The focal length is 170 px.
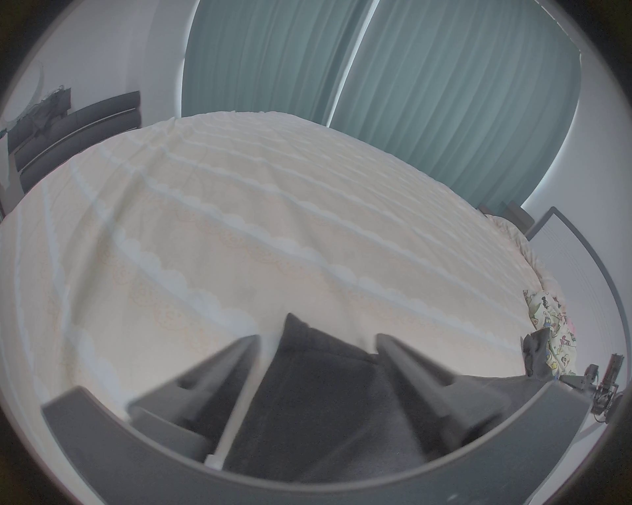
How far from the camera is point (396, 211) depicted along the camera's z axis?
0.282 m

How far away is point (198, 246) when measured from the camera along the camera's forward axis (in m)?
0.124

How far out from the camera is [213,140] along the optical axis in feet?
0.947

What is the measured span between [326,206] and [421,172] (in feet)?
2.860

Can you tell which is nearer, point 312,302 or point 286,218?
point 312,302

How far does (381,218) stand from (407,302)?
5.46 inches

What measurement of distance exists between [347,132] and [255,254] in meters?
1.314

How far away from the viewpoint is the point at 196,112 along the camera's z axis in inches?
46.33

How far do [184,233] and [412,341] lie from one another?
217 mm

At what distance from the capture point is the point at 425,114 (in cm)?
81.9

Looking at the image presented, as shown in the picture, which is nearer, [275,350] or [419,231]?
[275,350]

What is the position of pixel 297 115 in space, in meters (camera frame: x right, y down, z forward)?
(-0.126, -1.031, 1.070)

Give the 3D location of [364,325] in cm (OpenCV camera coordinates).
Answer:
(3.8, 5.6, 12.3)

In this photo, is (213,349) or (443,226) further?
(443,226)

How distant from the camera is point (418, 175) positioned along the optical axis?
25.94 inches

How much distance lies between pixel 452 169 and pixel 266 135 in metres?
1.354

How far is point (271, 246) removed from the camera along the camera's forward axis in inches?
5.81

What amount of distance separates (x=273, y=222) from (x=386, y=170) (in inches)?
18.23

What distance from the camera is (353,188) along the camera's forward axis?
290 mm

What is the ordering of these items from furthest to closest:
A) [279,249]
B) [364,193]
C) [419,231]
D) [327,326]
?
[364,193] > [419,231] > [279,249] > [327,326]

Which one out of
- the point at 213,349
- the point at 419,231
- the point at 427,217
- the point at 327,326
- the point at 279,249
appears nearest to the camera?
the point at 213,349

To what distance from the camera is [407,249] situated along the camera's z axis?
213mm

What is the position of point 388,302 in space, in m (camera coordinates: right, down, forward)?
(0.066, 0.045, 0.144)
